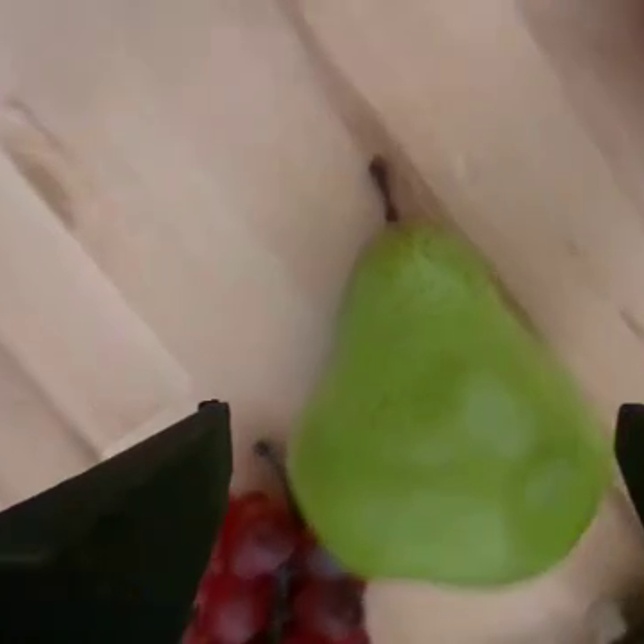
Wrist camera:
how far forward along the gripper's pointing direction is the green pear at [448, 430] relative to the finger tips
6mm

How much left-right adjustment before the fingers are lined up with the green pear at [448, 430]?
right by 4mm

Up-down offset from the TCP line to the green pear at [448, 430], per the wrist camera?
down by 4mm

